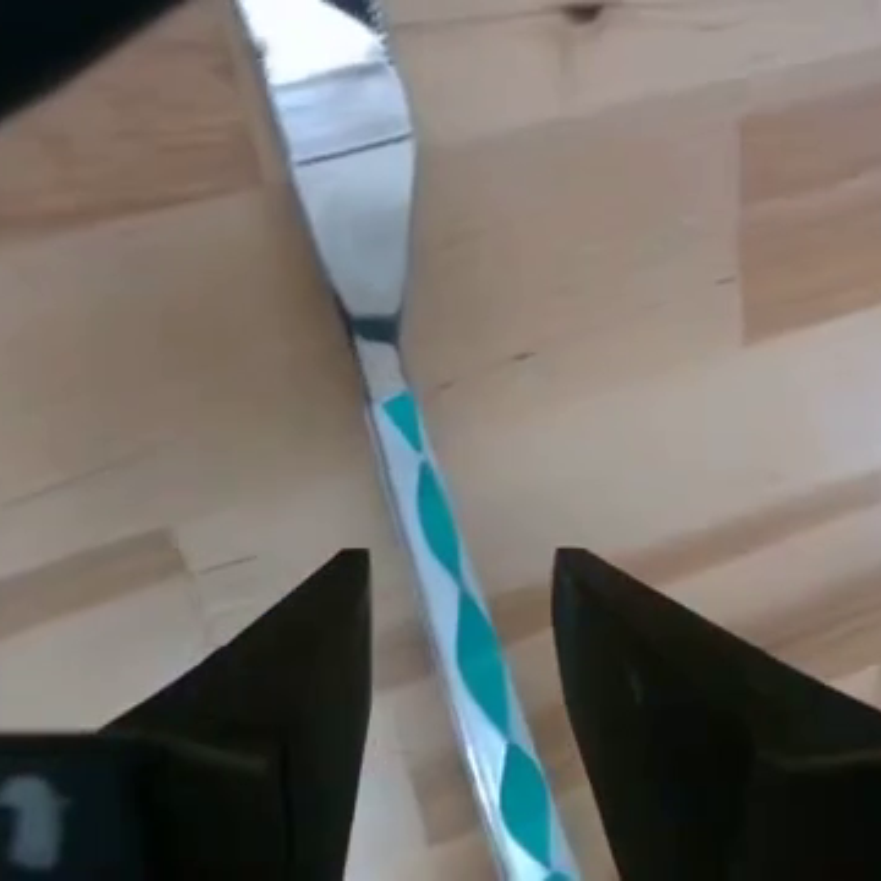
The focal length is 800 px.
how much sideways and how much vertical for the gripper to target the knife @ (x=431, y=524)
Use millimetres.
Left: 5 mm / up: 2 mm
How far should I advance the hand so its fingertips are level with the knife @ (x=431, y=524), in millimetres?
15 mm
